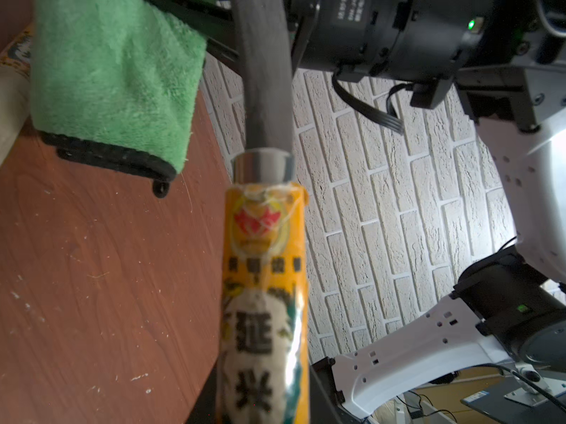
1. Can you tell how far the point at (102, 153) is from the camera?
Approx. 11.8 centimeters.
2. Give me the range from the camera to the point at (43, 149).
Approx. 15.1 centimeters.
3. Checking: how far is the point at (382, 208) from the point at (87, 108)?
Approx. 59.9 centimeters.
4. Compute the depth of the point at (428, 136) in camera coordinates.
Approx. 57.4 centimeters.
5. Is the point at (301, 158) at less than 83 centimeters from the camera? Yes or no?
Yes.
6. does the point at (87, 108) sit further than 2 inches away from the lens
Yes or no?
Yes.
